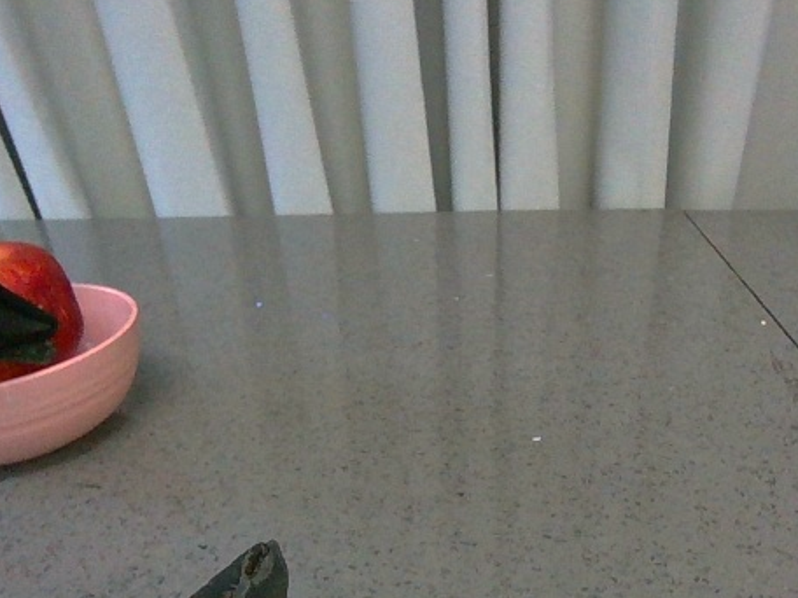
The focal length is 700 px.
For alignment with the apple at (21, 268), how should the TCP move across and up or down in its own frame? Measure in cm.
left 23 centimetres / down 4 centimetres

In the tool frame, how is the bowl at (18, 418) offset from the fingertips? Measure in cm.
left 21 centimetres / down 9 centimetres / forward 18 centimetres

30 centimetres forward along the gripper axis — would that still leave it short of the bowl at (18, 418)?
nope

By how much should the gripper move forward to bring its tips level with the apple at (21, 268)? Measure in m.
0.23 metres

